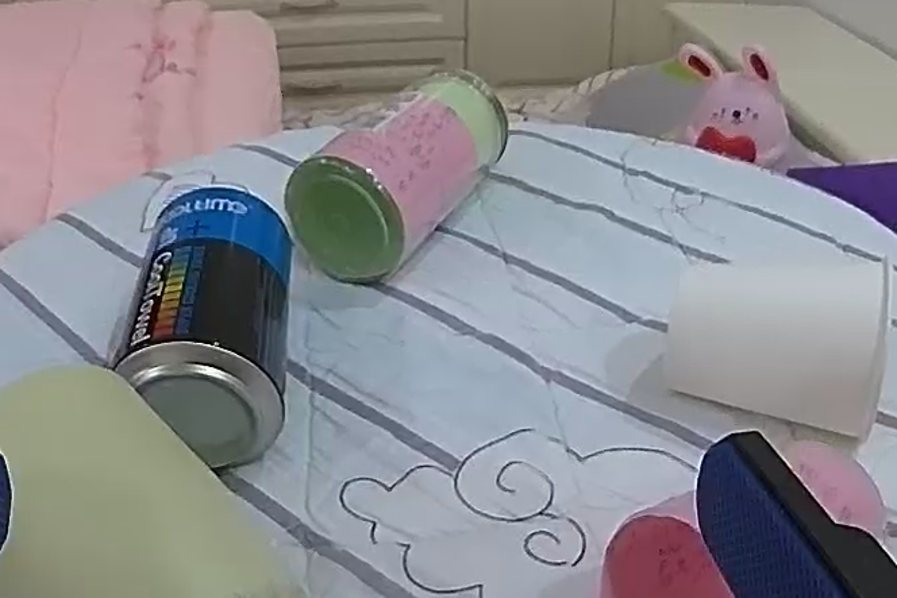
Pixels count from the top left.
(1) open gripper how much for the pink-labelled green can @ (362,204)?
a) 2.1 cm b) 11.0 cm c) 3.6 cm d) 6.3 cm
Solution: d) 6.3 cm
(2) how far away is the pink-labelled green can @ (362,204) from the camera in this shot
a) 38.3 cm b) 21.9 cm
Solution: a) 38.3 cm
